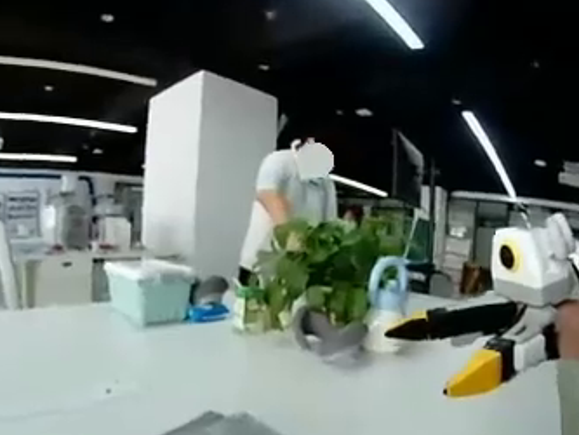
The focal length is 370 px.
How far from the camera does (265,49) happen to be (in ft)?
10.763

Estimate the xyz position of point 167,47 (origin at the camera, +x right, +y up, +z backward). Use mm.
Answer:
(-1084, 1706, -3198)

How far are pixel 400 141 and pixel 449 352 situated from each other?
1351 millimetres

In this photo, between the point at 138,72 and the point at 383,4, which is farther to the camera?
the point at 138,72

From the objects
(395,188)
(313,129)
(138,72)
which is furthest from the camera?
(313,129)

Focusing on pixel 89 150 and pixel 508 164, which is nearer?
pixel 508 164

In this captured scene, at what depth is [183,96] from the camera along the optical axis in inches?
145.13

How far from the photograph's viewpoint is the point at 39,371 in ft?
1.502

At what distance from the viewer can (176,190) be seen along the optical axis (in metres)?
3.591

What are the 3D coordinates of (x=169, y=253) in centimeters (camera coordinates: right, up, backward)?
(-118.4, -33.5, -350.8)

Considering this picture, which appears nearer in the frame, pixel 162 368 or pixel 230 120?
pixel 162 368

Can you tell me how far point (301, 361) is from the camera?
67.9cm

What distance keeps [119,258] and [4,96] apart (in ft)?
10.140

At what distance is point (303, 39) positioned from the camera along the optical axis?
3067mm

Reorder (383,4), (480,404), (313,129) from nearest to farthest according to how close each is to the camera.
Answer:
(480,404), (383,4), (313,129)

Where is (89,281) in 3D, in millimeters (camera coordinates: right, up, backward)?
(-1496, -434, -2453)

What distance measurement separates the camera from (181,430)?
326 mm

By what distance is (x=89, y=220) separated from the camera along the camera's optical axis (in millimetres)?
3312

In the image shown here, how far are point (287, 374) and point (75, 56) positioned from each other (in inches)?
150.23

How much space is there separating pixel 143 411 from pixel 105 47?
3.636m

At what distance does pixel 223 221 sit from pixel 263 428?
10.869 ft

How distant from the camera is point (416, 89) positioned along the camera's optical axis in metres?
3.655

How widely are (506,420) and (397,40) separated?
314.3cm
